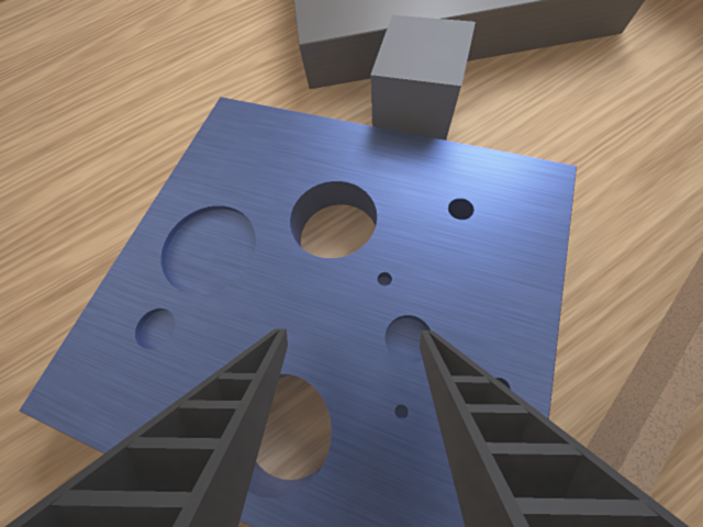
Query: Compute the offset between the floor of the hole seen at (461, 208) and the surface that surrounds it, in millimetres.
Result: 11
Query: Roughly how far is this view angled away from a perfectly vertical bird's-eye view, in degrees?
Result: 22
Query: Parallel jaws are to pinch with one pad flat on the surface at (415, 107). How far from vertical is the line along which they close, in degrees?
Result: 90
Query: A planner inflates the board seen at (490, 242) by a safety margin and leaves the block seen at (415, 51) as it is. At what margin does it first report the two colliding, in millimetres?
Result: 7
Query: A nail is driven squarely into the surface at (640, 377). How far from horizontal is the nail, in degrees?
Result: 0
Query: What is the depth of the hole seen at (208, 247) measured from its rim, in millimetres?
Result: 3
